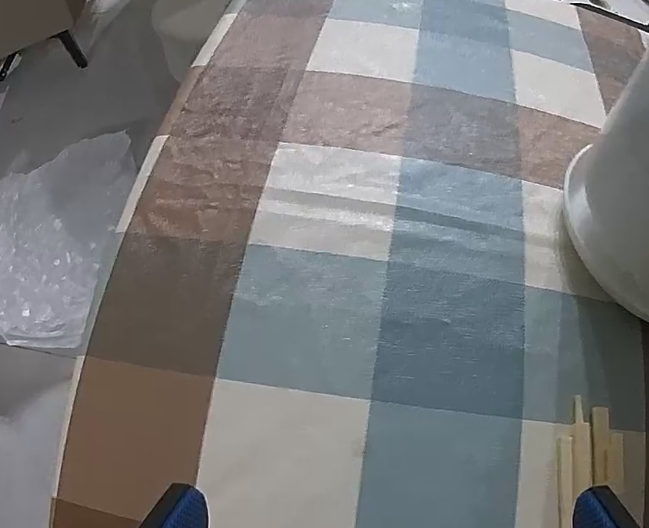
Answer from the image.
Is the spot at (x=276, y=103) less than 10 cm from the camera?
no
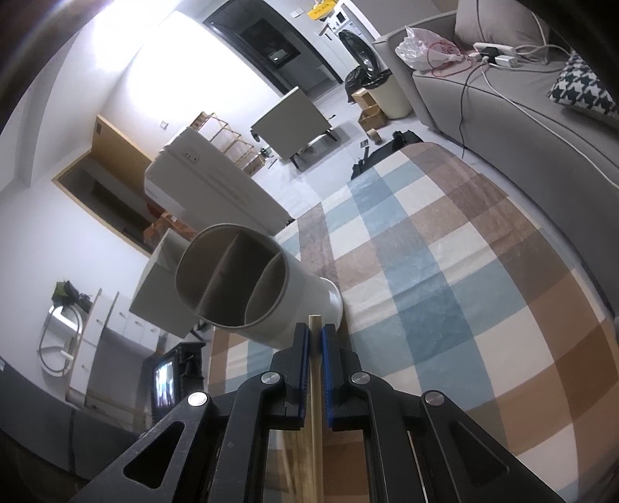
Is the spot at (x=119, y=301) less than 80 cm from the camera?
no
